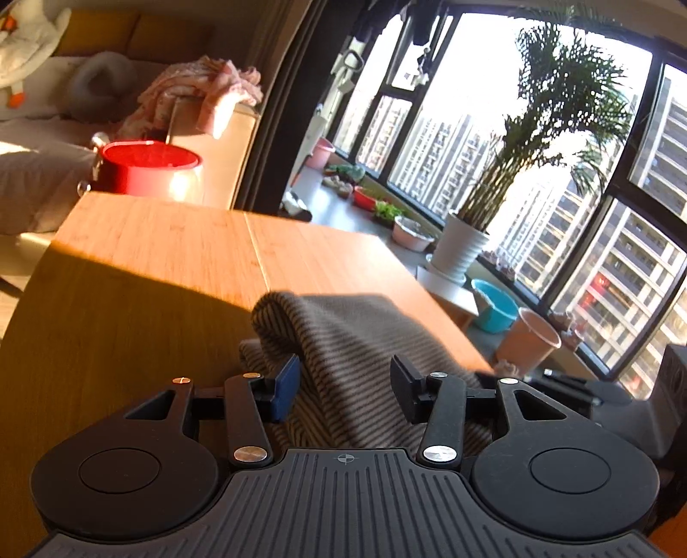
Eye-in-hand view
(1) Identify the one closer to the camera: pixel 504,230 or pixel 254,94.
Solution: pixel 254,94
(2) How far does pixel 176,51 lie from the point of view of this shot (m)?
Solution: about 1.02 meters
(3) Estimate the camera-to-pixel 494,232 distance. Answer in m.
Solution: about 2.09 meters
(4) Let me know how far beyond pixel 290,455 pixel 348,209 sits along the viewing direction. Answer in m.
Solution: about 2.56 meters
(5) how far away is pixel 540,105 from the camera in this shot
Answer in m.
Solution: about 1.49 meters
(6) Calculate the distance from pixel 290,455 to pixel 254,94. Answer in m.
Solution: about 1.03 meters
